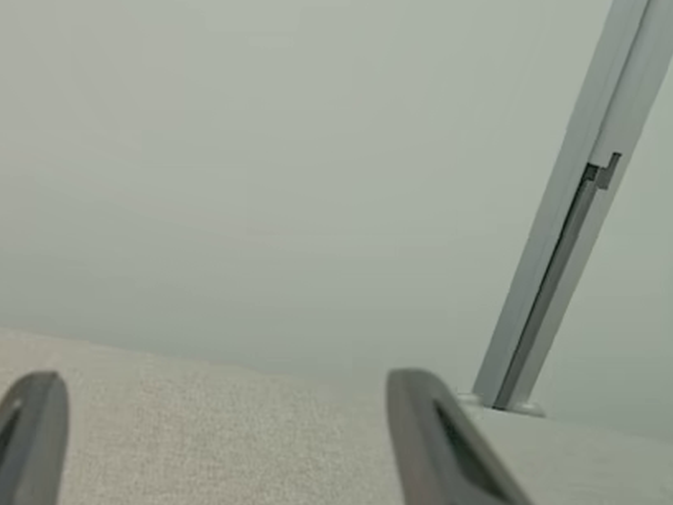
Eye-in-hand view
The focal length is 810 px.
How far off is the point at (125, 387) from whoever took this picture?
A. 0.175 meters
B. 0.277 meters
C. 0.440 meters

C

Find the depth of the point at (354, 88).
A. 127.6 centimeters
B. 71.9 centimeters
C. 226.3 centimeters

B

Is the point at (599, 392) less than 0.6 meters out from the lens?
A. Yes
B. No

B

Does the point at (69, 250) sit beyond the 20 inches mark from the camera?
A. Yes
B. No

A

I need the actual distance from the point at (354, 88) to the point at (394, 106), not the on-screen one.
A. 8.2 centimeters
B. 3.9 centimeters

B

